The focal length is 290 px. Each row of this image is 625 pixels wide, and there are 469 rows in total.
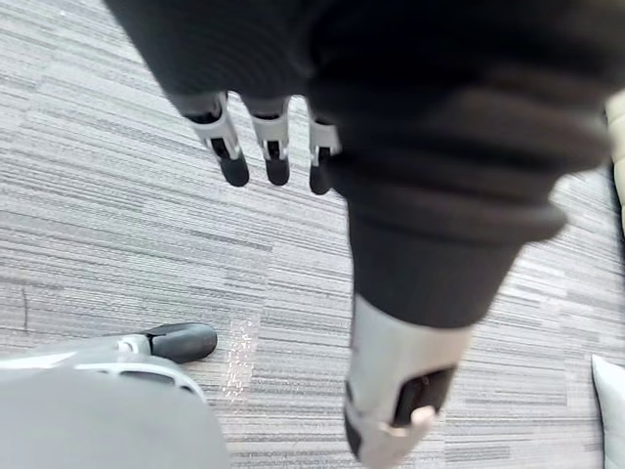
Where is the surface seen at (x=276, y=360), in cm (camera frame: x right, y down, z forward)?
(-8.2, 23.2, 59.0)

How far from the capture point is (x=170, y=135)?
0.604 meters

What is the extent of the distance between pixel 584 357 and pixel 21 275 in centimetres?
144.1

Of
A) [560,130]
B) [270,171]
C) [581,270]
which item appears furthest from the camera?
[581,270]

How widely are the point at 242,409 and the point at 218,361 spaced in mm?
102

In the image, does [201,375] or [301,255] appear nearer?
[201,375]

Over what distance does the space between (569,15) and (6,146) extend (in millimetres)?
753

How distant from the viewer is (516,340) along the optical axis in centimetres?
83.4

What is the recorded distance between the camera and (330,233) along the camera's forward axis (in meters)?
0.687

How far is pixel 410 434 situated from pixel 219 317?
0.543m

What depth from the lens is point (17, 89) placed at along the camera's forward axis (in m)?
0.527

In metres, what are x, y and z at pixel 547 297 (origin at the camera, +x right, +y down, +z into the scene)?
(0.720, 0.165, 0.915)

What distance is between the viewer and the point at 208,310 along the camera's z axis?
0.564 meters

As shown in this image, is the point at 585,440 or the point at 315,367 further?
the point at 585,440

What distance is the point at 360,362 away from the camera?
7.0cm

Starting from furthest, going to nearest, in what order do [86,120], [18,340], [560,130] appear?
[86,120] → [18,340] → [560,130]

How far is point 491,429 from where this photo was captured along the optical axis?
748mm

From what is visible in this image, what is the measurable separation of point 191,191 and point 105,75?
285 mm

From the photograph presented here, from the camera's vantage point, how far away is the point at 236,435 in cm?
53.9

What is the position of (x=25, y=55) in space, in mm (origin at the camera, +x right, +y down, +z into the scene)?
(-552, -359, 543)

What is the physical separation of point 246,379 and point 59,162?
0.523 metres

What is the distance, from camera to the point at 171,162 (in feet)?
1.948

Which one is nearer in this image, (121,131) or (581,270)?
(121,131)
